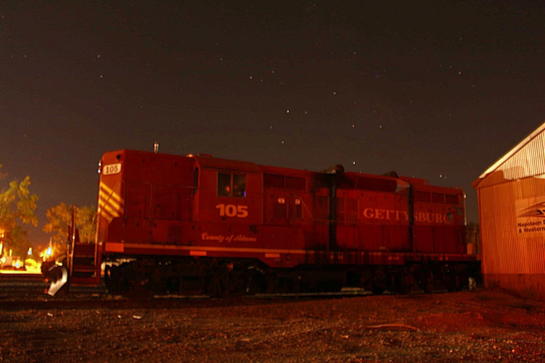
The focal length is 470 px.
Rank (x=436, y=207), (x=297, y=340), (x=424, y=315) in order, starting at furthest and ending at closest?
1. (x=436, y=207)
2. (x=424, y=315)
3. (x=297, y=340)

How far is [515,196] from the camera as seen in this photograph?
14922 mm

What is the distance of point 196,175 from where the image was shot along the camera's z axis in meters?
12.9

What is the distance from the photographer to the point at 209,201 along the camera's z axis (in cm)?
1271

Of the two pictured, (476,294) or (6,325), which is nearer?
(6,325)

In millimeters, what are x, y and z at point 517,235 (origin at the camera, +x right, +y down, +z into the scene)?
(7695, 1688, 14797)

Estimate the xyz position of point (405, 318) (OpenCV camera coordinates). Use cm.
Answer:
(262, 271, 929)

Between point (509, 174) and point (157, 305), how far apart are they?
11573mm

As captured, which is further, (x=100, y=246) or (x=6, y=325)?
(x=100, y=246)

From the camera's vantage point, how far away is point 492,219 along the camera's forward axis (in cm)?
1573

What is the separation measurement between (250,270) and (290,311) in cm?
332

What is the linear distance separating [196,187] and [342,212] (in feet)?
16.7

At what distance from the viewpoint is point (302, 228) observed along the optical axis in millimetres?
14352

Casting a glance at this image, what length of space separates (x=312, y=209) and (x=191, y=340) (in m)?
8.44

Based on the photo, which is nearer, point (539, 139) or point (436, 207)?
point (539, 139)

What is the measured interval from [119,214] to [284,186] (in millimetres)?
4900

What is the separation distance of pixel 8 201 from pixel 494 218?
135ft

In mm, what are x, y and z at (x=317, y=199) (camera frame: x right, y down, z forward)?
(1432, 584, 14938)

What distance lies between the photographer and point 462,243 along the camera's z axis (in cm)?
1766

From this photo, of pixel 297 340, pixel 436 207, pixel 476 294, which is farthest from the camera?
pixel 436 207

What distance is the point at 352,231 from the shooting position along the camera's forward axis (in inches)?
604

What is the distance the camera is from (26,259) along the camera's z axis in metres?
78.5

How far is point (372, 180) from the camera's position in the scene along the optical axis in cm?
1592
